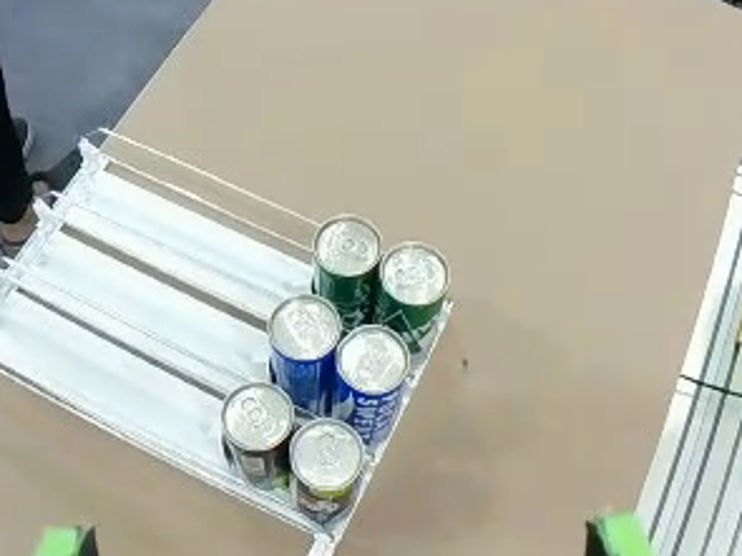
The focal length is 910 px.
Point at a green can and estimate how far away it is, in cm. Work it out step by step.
Position in the image: (345, 242)
Edge pixels: (315, 274), (378, 274)
Span in pixels = 378 - 315 = 63 px
Physical span ≈ 4.7 cm
Distance = focal length × physical span / span in pixels = 910 × 4.7 / 63 = 67.9 cm
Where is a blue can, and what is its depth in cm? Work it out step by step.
Position in the image: (305, 325)
Edge pixels: (272, 355), (335, 355)
Span in pixels = 335 - 272 = 63 px
Physical span ≈ 4.5 cm
Distance = focal length × physical span / span in pixels = 910 × 4.5 / 63 = 65.0 cm
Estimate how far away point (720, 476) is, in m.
0.88
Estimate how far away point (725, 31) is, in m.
0.99
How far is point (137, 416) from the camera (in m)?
0.74
